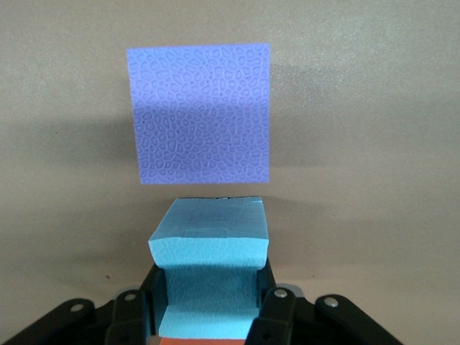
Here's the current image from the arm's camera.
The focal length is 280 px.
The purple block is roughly 9 centimetres across.
